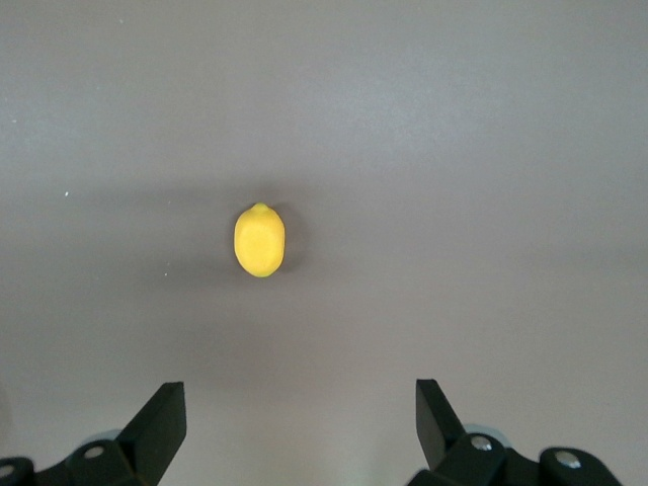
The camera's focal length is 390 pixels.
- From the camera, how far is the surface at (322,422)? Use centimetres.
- 58.5cm
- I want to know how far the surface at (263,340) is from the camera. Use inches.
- 21.7in
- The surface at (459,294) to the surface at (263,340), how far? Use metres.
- 0.278m
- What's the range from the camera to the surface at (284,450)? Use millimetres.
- 597mm
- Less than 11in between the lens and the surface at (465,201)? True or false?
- false
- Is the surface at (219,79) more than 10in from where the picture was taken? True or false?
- true
